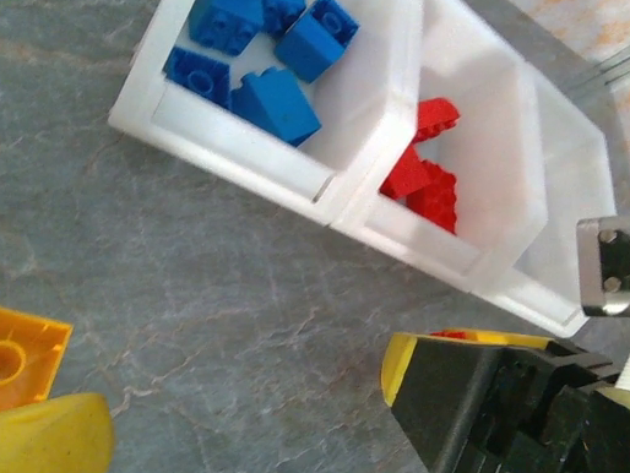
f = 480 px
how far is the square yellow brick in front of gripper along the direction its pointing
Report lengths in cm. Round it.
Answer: about 5 centimeters
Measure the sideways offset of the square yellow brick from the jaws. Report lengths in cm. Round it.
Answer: left by 11 centimeters
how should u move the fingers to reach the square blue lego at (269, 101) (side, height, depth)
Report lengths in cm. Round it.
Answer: left by 4 centimeters; up by 3 centimeters; forward by 19 centimeters
